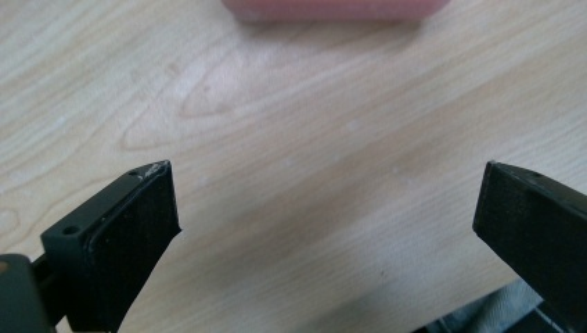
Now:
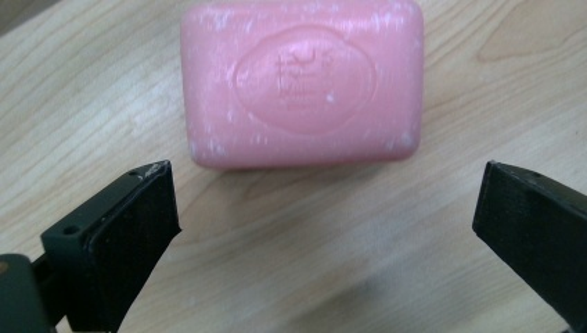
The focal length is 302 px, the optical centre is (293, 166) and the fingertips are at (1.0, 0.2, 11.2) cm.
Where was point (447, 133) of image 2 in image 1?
[484, 5]
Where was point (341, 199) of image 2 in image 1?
[369, 71]
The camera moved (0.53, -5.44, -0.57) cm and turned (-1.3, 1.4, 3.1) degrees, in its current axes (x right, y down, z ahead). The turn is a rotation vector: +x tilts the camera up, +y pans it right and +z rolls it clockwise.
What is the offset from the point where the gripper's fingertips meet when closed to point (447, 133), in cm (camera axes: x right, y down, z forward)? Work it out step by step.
Match in image 1: (484, 5)
Lens distortion: small
With the camera's turn undone = (484, 5) rotated by (1.3, -1.4, -3.1) degrees = (467, -11)
Shift in y = -11 − 133 = -144 px
Pixels from centre = -11 − 166 = -177 px
Depth = (focal length × move down − pixels from centre × move ahead) / shift = (302 × (-5.44) − (-177) × (-0.57)) / (-144) = (-1642.88 − 100.89) / (-144) = -1743.77 / (-144) = 12.1 cm
Right of the camera = (x − centre x) × depth / focal length = (447 − 293) × 12.1 / 302 = 6.2 cm
Down from the camera = (y − centre y) × depth / focal length = (133 − 166) × 12.1 / 302 = -1.3 cm
From the fingertips = (right, down, depth) − fingertips = (6.2, -1.3, 12.1) − (1.0, 0.2, 11.2) = (5.2, -1.5, 0.9) cm
If I closed now, would that point be between the fingertips? no
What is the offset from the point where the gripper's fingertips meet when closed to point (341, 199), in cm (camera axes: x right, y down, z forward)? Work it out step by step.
Match in image 1: (369, 71)
Lens distortion: small
With the camera's turn undone = (369, 71) rotated by (1.3, -1.4, -3.1) degrees = (356, 60)
Shift in y = 60 − 199 = -139 px
Pixels from centre = 60 − 166 = -106 px
Depth = (focal length × move down − pixels from centre × move ahead) / shift = (302 × (-5.44) − (-106) × (-0.57)) / (-139) = (-1642.88 − 60.42) / (-139) = -1703.3 / (-139) = 12.3 cm
Right of the camera = (x − centre x) × depth / focal length = (341 − 293) × 12.3 / 302 = 2.0 cm
Down from the camera = (y − centre y) × depth / focal length = (199 − 166) × 12.3 / 302 = 1.3 cm
From the fingertips = (right, down, depth) − fingertips = (2.0, 1.3, 12.3) − (1.0, 0.2, 11.2) = (1.0, 1.1, 1.1) cm
If I closed now, would that point be between the fingertips? maybe
